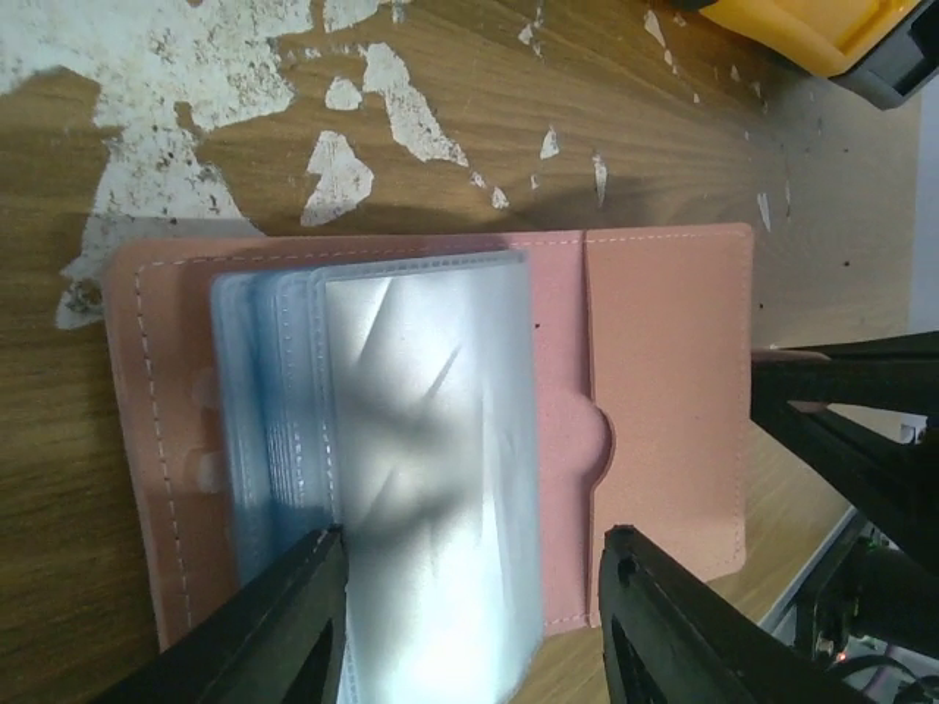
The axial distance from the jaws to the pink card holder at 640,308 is 6.1 centimetres.
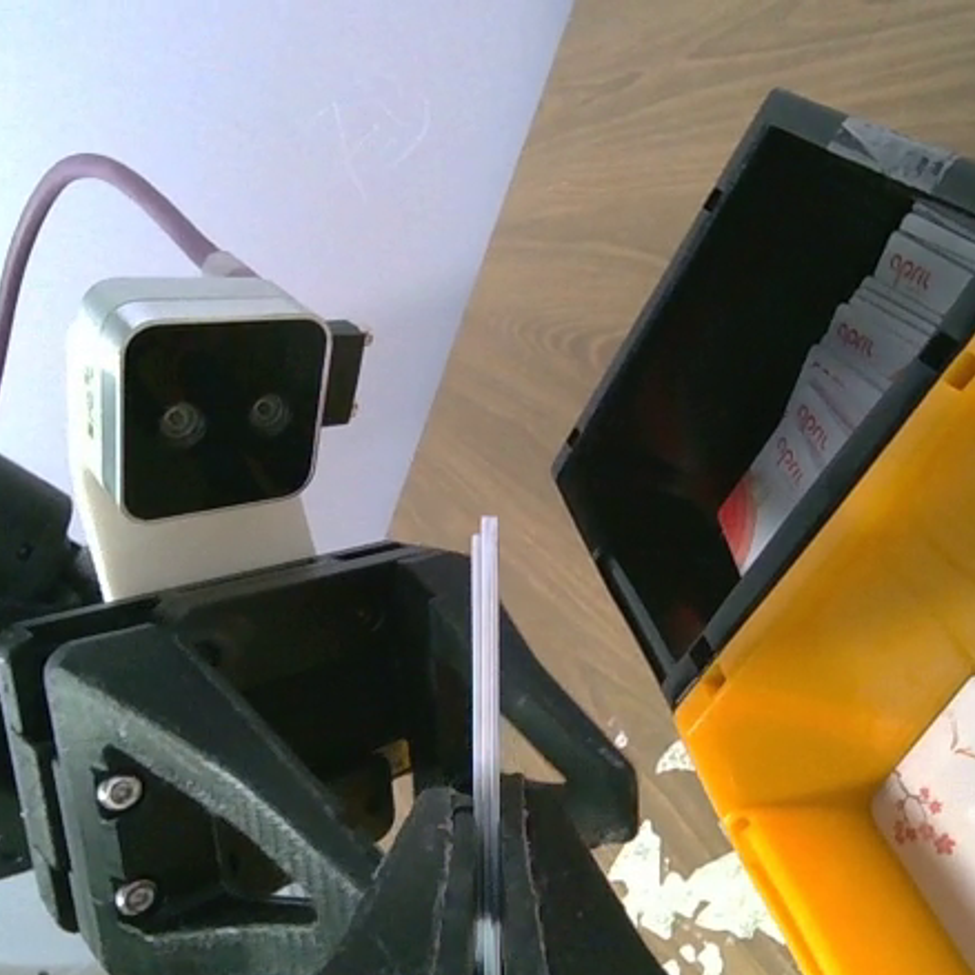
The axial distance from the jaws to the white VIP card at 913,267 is 20.3 centimetres.
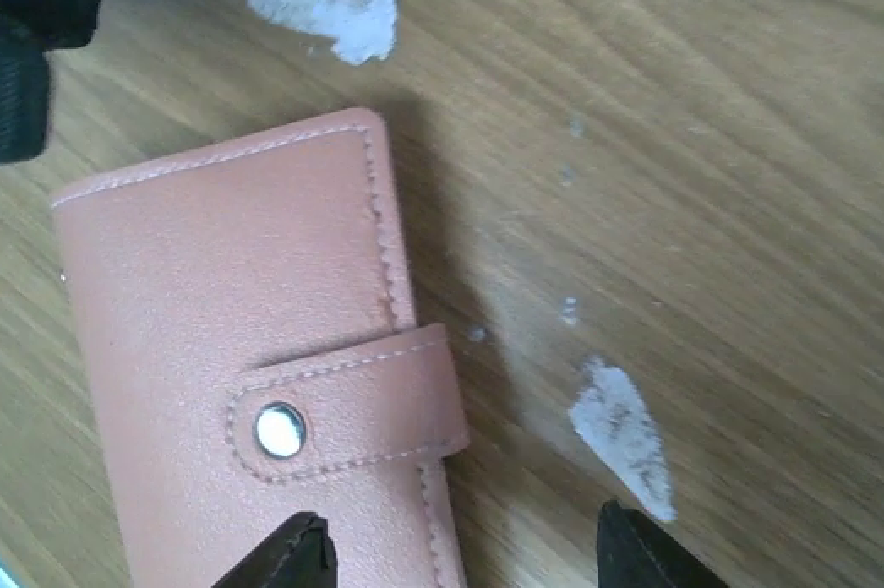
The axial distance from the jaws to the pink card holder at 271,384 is 2.8 centimetres.
